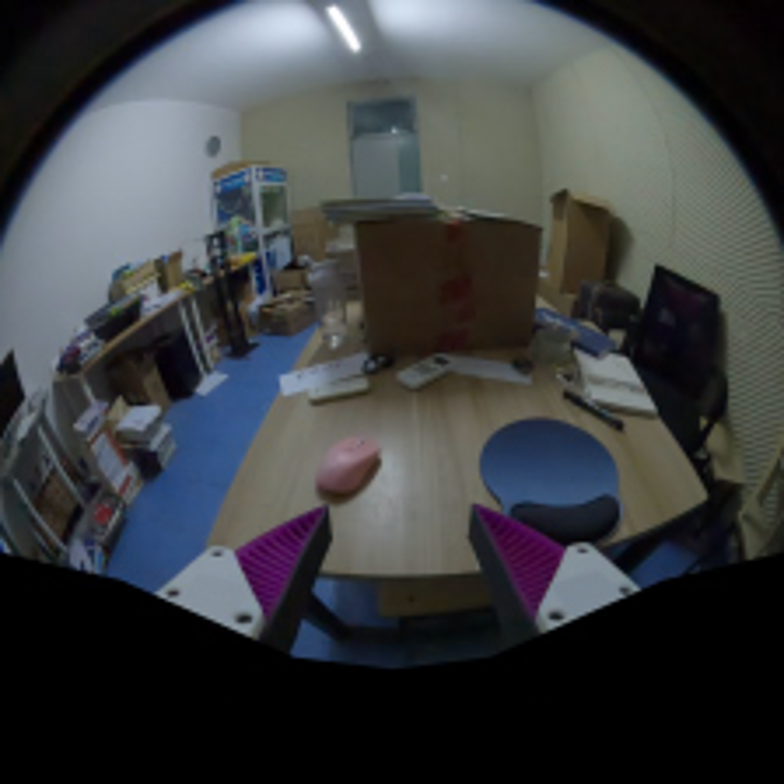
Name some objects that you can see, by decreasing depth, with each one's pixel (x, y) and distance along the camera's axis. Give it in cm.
- cardboard box: [292, 281], 313.0 cm
- cardboard box: [309, 229], 300.0 cm
- cardboard box: [281, 316], 271.2 cm
- cardboard box: [169, 267], 184.1 cm
- cardboard box: [579, 236], 171.6 cm
- clear plastic bottle: [330, 292], 71.2 cm
- white paper sheet: [463, 365], 66.1 cm
- white paper sheet: [295, 383], 65.1 cm
- white remote control: [432, 369], 62.3 cm
- cardboard box: [425, 281], 61.8 cm
- white remote control: [344, 386], 60.4 cm
- white notebook: [610, 379], 55.4 cm
- blue mouse pad: [551, 463], 40.5 cm
- pink computer mouse: [344, 467], 39.9 cm

